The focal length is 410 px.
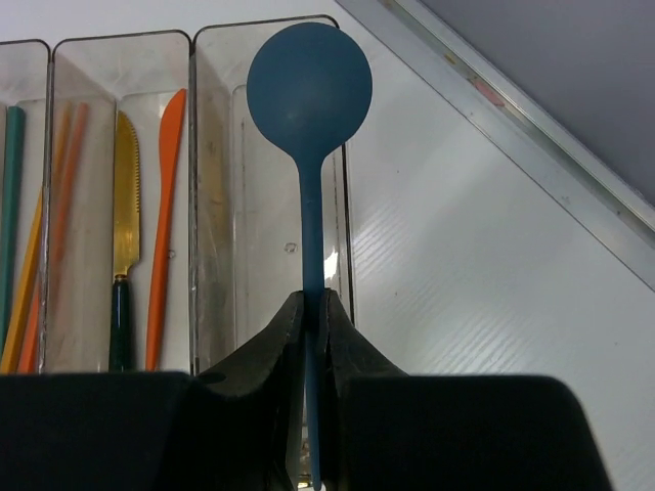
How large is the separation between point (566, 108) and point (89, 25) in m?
0.337

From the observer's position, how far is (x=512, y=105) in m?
0.270

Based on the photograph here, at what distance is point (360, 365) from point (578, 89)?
25.3 centimetres

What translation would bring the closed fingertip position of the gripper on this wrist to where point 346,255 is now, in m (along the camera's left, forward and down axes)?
(-0.016, 0.105, -0.015)

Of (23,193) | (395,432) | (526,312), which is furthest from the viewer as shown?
(23,193)

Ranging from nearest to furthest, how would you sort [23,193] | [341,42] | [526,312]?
[341,42]
[526,312]
[23,193]

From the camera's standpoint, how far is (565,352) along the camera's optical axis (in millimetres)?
240

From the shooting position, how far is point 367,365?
0.266 ft

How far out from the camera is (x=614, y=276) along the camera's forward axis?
24.4cm

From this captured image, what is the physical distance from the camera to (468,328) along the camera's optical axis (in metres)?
0.246

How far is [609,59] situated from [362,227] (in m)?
0.163

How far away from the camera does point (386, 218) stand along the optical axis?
25.7 centimetres

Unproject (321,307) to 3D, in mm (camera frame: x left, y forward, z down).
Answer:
(2, 126, 18)

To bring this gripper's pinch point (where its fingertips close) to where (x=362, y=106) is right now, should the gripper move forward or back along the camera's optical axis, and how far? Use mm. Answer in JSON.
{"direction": "back", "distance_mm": 26}

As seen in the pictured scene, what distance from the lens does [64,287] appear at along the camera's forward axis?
21.7cm

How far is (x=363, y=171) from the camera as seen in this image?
262mm

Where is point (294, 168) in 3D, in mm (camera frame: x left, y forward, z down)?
(23, 263, -52)

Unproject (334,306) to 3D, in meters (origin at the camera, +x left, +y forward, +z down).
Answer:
(-0.001, 0.126, 0.018)

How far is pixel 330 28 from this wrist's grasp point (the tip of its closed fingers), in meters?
0.090

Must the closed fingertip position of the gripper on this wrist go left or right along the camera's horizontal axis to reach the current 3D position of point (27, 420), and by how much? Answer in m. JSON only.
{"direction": "left", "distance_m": 0.019}

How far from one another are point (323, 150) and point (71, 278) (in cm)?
17.8

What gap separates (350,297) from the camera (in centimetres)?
24.4

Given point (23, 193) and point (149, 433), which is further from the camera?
point (23, 193)

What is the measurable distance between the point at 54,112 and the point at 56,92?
1.2 centimetres

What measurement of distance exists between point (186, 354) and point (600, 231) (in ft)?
0.885

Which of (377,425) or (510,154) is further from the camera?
(510,154)
